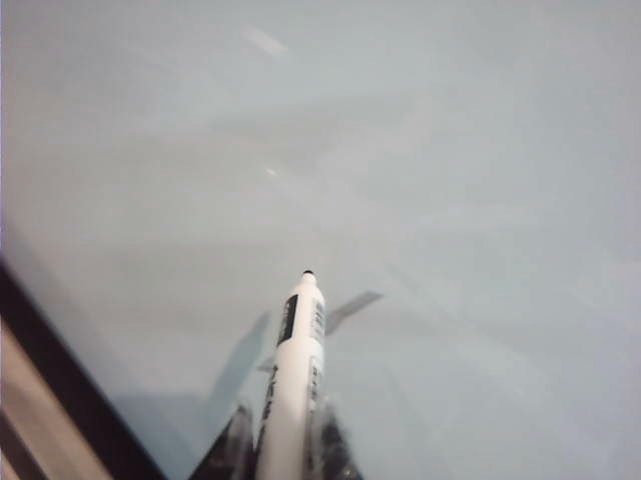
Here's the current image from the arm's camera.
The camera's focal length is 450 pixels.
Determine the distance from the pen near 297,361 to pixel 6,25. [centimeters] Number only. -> 46.7
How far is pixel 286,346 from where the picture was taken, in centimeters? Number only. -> 12.8
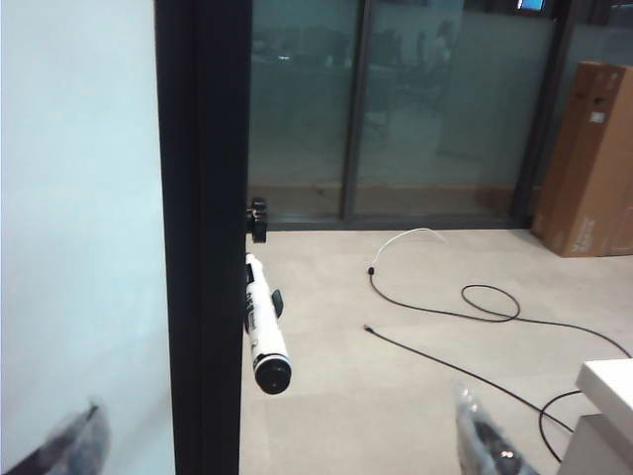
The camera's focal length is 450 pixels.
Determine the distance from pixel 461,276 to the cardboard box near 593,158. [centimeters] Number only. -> 89.5
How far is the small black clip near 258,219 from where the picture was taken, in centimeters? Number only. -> 21.1
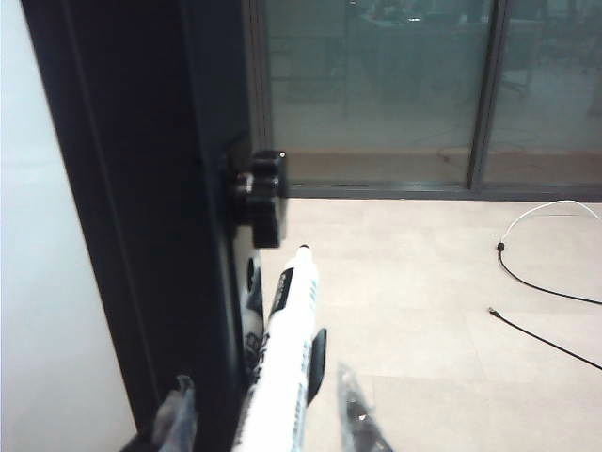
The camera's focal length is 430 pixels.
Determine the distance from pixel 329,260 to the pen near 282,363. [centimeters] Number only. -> 162.2
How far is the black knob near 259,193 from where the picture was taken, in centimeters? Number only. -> 9.5
